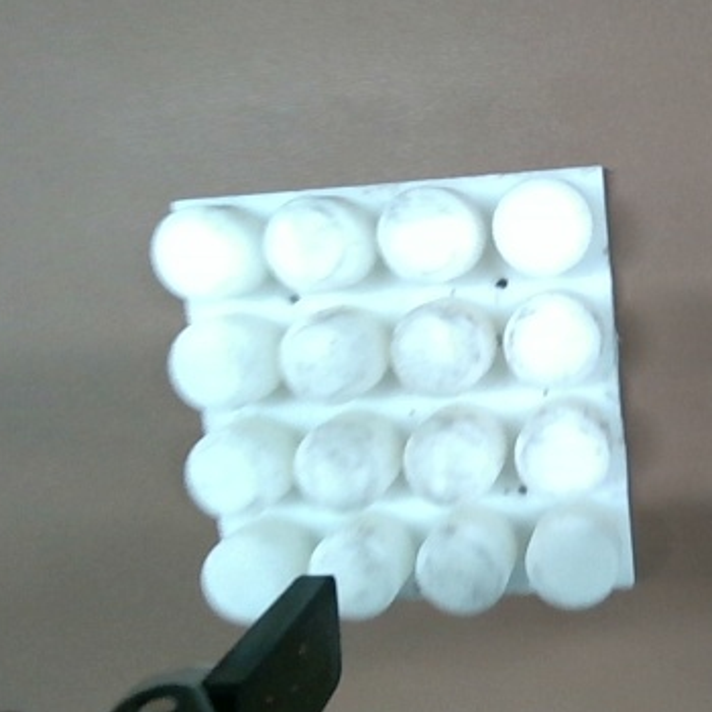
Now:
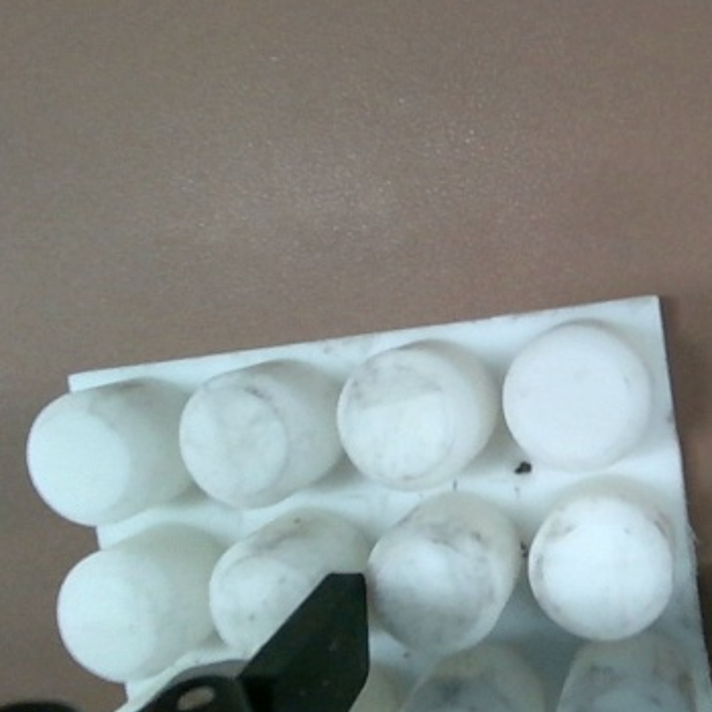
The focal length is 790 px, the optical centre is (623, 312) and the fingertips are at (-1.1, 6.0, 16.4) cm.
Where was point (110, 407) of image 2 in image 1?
[217, 217]
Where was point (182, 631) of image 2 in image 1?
[259, 378]
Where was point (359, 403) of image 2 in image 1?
[394, 220]
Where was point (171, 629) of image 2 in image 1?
[253, 375]
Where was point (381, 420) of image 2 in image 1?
[409, 232]
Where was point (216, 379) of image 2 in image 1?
[292, 202]
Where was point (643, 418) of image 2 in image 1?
[587, 244]
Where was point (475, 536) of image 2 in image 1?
[468, 318]
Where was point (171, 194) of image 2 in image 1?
[252, 73]
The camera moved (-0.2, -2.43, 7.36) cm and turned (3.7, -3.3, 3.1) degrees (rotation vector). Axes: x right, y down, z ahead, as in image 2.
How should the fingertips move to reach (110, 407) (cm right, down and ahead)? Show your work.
In image 1: (217, 217)
Lens distortion: small
Without the rotation = (217, 217) rotated by (-3.7, 3.3, -3.1) degrees = (272, 290)
Parallax in x = 272 - 110 = 162 px
Pixels from centre = 272 - 623 = -351 px
Depth = (focal length * move right - pixels from centre * move ahead) / parallax = (790 * (-0.2) - (-351) * 7.36) / 162 = (-158 - (-2583.36)) / 162 = 2425.36 / 162 = 15.0 cm
Right of the camera = (x - centre x) * depth / focal length = (110 - 623) * 15.0 / 790 = -9.7 cm
Down from the camera = (y - centre y) * depth / focal length = (407 - 312) * 15.0 / 790 = 1.8 cm
From the fingertips = (right, down, depth) - fingertips = (-9.7, 1.8, 15.0) - (-1.1, 6.0, 16.4) = (-8.6, -4.2, -1.4) cm
Between the fingers? no
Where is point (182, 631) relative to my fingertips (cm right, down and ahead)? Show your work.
In image 1: (259, 378)
Lens distortion: small
Without the rotation = (259, 378) rotated by (-3.7, 3.3, -3.1) degrees = (315, 446)
Parallax in y = 446 - 631 = -185 px
Pixels from centre = 446 - 312 = 134 px
Depth = (focal length * move down - pixels from centre * move ahead) / parallax = (790 * (-2.43) - 134 * 7.36) / (-185) = (-1919.7 - 986.24) / (-185) = -2905.94 / (-185) = 15.7 cm
Right of the camera = (x - centre x) * depth / focal length = (182 - 623) * 15.7 / 790 = -8.8 cm
Down from the camera = (y - centre y) * depth / focal length = (631 - 312) * 15.7 / 790 = 6.3 cm
From the fingertips = (right, down, depth) - fingertips = (-8.8, 6.3, 15.7) - (-1.1, 6.0, 16.4) = (-7.7, 0.3, -0.7) cm
Between the fingers? no
